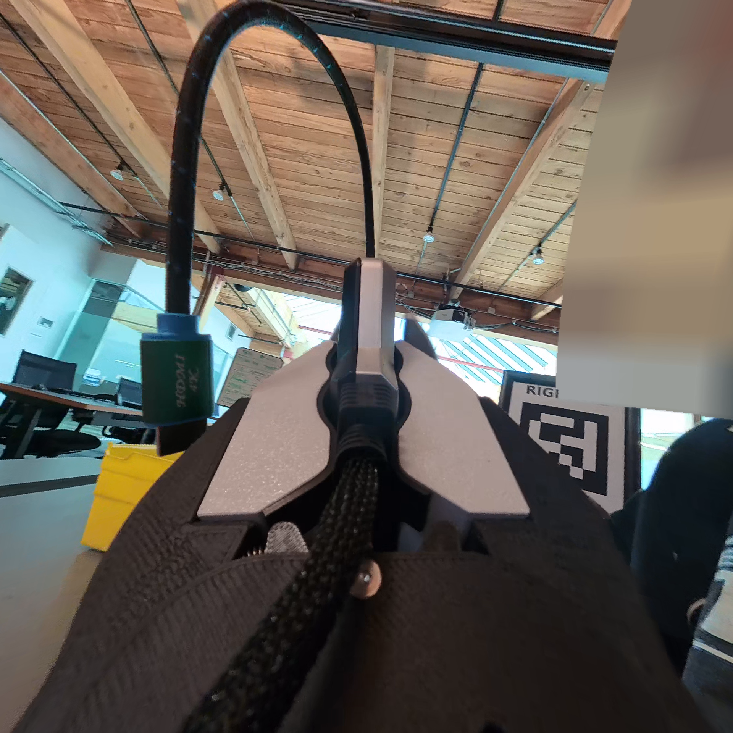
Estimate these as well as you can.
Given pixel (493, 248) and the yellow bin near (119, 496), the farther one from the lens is pixel (493, 248).
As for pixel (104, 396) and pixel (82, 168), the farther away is pixel (82, 168).
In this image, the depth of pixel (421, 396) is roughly nine centimetres.
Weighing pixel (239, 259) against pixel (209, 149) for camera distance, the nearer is pixel (209, 149).
